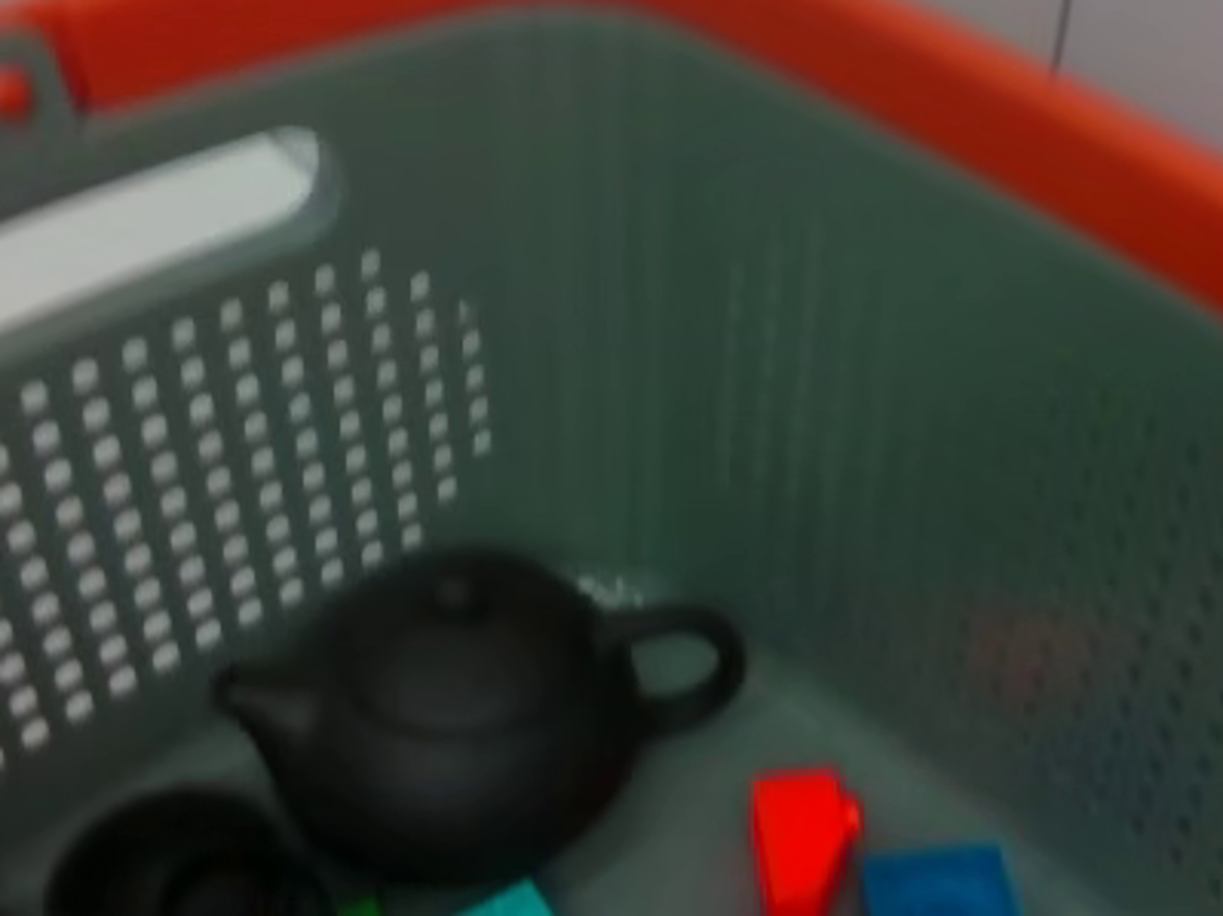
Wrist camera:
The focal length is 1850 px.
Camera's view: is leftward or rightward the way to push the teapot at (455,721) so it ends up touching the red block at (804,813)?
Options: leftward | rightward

rightward

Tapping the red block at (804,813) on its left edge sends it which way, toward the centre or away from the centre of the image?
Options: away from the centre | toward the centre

away from the centre

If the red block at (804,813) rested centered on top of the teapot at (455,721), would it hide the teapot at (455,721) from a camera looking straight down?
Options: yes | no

no

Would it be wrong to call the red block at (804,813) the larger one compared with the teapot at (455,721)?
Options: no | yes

yes

